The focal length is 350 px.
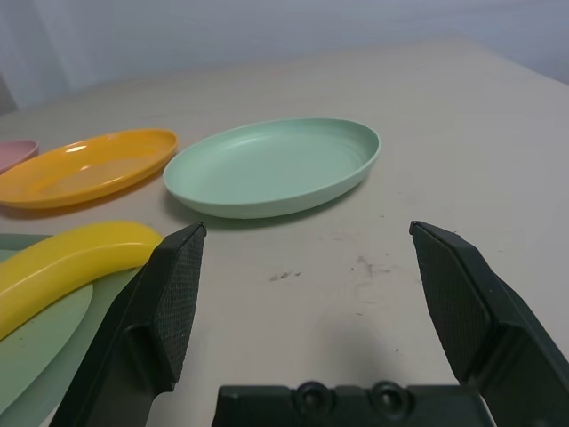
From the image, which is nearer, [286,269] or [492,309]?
[492,309]

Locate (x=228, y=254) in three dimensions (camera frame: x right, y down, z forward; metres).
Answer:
(-0.035, 0.028, 0.239)

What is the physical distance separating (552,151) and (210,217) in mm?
287

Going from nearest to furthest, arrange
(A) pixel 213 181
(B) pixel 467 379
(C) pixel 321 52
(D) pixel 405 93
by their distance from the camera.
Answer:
1. (B) pixel 467 379
2. (A) pixel 213 181
3. (D) pixel 405 93
4. (C) pixel 321 52

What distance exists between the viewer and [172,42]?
821mm

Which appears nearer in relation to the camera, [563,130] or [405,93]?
[563,130]

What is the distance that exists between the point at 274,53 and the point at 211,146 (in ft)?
1.731

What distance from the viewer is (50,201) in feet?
1.046

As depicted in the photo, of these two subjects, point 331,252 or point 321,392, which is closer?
point 321,392

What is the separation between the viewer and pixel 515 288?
0.587 ft

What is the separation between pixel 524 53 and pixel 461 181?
28.04 inches

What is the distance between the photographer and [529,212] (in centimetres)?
22.8

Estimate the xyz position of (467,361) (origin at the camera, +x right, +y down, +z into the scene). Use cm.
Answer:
(4.8, 3.8, 8.9)

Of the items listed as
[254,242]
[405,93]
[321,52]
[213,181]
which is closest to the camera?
[254,242]

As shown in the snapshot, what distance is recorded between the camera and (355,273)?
0.206 metres

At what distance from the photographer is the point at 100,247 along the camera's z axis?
0.219 metres

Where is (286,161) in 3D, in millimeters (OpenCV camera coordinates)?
(7, -50, 342)

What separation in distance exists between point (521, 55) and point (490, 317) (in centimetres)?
91.9

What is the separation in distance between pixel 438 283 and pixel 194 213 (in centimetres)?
22.4

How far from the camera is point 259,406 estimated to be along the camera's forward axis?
6.1cm

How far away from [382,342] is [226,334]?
3.10 inches

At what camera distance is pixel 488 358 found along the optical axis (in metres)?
0.083

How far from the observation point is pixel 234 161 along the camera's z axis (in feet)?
1.190
